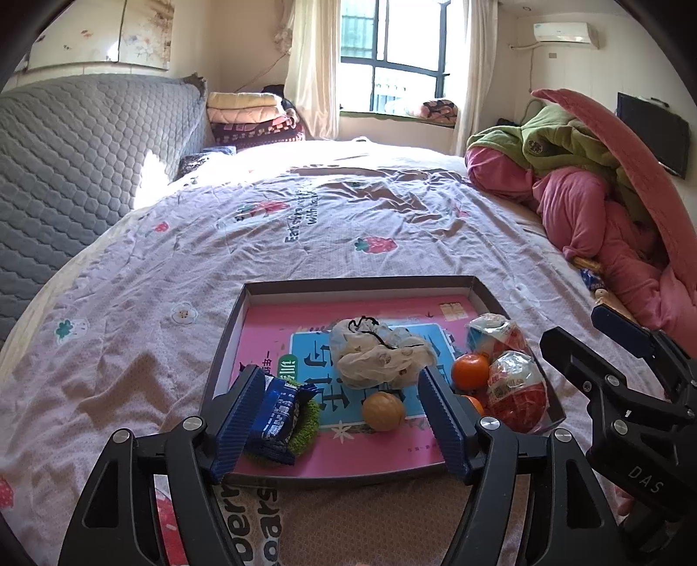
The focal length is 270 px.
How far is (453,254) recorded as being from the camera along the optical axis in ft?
1.45

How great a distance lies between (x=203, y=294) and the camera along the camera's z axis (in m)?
0.33

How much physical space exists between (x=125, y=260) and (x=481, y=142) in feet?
3.84

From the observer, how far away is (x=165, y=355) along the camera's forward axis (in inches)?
9.57

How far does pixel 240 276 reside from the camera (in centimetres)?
36.8

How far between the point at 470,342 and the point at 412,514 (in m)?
0.17

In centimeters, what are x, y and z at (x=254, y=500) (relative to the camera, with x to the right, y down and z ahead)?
(-6.5, 14.7, 14.7)

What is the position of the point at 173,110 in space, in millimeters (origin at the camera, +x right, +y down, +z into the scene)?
(-833, -916, 866)

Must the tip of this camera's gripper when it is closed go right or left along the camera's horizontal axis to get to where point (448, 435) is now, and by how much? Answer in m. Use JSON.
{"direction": "right", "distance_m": 0.036}

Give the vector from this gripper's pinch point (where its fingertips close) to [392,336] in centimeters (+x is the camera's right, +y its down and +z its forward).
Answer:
(3.9, -0.4, 8.5)

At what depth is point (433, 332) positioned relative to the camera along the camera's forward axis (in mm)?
290

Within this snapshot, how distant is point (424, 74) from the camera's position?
8.021ft

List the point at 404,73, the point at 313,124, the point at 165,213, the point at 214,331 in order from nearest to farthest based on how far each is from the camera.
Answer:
1. the point at 214,331
2. the point at 165,213
3. the point at 313,124
4. the point at 404,73

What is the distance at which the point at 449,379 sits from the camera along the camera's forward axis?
0.785 feet

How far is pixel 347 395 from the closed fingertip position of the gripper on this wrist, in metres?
0.11

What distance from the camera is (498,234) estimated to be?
1.675 feet

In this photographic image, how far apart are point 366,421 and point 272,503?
97 mm

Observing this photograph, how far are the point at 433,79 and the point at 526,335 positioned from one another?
12.370 feet

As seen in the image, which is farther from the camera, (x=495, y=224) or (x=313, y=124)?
(x=313, y=124)

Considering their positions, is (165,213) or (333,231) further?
(165,213)

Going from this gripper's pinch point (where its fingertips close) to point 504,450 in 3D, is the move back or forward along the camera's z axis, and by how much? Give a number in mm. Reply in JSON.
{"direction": "back", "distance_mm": 73}

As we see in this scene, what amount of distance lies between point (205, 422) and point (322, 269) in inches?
13.11

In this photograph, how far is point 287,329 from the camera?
295 millimetres

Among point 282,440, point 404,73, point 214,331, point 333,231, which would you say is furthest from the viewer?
point 404,73

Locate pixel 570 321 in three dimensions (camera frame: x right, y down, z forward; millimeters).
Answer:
(349, 34, 307)

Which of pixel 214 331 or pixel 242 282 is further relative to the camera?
pixel 242 282

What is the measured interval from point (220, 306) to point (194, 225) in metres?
0.28
